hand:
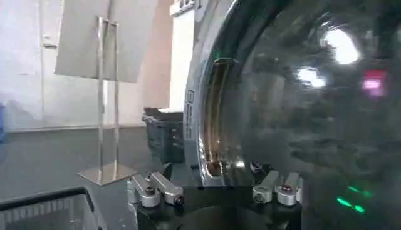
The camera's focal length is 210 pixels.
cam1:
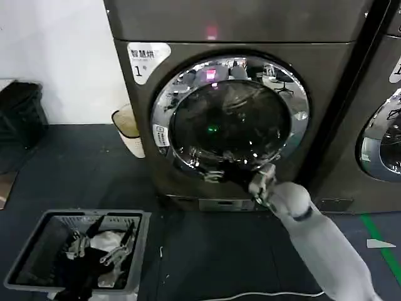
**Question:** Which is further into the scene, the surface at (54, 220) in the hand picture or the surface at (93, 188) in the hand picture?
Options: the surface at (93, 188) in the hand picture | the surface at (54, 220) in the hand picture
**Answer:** the surface at (93, 188) in the hand picture

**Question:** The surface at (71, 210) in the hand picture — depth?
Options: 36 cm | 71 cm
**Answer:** 71 cm

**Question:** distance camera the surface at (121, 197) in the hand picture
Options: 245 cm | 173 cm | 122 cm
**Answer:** 122 cm

